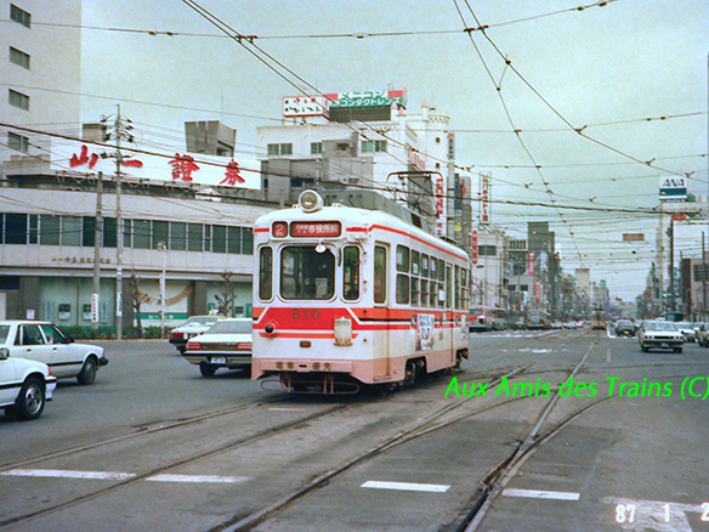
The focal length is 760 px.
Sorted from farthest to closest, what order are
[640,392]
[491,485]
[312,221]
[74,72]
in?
[74,72]
[640,392]
[312,221]
[491,485]

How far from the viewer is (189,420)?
11.2 meters

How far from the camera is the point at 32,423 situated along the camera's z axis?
37.0 ft

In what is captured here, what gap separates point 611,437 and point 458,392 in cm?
533

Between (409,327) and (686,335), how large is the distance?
145 ft

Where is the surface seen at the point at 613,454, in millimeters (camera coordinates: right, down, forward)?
(3015, 2196, 8868)

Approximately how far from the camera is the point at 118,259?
137ft

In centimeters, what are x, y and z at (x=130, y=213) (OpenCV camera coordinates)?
(-1481, -349, 5013)

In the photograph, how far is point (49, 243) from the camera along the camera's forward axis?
48.3m

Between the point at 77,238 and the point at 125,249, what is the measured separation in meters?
3.10

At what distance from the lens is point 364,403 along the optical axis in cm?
1333

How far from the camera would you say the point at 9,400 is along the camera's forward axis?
11.0m

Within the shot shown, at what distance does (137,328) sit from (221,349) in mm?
28021

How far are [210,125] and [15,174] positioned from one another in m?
18.6

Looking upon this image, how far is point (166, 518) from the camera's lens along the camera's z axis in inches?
232

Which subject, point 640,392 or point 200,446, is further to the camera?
point 640,392

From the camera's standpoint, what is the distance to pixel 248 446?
9.07 m

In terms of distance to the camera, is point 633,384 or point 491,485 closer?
point 491,485

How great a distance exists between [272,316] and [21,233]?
4001 centimetres

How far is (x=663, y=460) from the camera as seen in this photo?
8.60 meters

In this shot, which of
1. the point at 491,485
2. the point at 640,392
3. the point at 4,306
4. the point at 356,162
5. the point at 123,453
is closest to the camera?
the point at 491,485

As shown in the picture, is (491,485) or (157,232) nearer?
(491,485)

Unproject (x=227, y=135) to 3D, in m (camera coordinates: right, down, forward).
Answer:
(-11.63, -11.96, 69.60)
